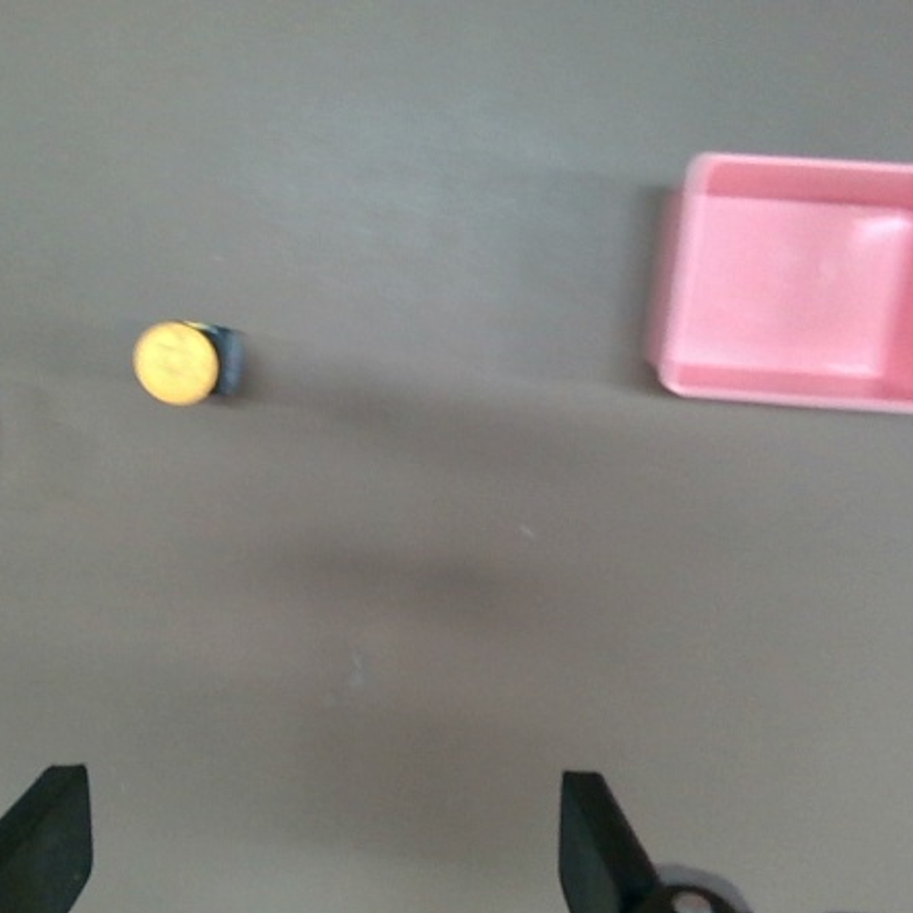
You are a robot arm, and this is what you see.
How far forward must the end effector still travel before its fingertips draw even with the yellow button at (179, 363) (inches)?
about 9.3 inches
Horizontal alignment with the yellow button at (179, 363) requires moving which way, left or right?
left
